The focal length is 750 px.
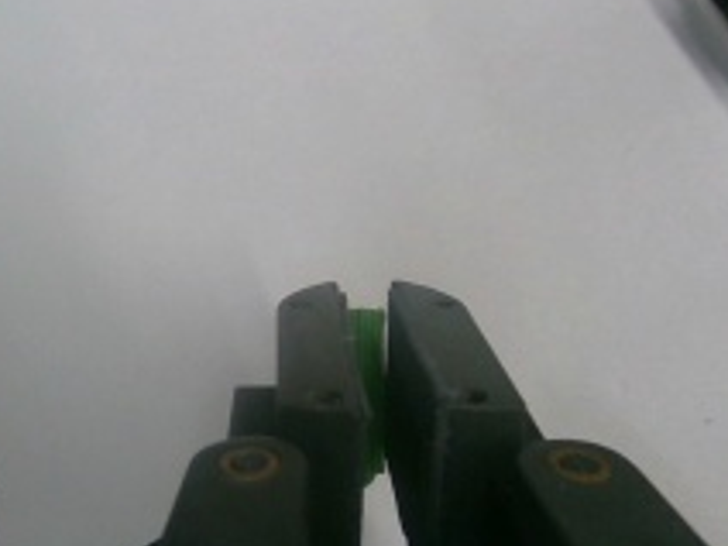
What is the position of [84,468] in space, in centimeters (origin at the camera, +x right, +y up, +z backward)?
(-5.6, -3.9, -14.4)

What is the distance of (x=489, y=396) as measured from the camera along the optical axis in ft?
0.252

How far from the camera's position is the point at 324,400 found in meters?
0.077

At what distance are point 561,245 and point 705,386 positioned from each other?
0.131ft

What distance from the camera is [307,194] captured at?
164 millimetres

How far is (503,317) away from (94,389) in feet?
0.281

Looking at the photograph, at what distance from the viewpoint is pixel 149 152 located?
166mm

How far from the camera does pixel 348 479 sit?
7.5 cm

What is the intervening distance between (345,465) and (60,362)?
9.8cm

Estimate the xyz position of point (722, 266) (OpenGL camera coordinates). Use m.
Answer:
(0.074, 0.001, -0.163)

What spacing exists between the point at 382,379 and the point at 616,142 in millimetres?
100

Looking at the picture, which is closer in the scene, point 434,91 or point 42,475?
point 42,475

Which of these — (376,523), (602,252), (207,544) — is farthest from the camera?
(602,252)

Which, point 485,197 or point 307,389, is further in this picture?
point 485,197

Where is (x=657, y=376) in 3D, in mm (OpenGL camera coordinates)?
(59, -21, -155)

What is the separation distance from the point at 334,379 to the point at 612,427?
0.090 meters

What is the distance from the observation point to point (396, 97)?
0.173m

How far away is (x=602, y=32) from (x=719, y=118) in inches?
1.27

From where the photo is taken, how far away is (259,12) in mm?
179

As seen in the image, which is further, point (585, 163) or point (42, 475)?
point (585, 163)

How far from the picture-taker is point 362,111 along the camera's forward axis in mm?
171

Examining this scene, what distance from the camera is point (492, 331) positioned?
0.513 feet

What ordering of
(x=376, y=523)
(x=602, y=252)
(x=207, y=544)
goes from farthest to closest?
(x=602, y=252) > (x=376, y=523) > (x=207, y=544)
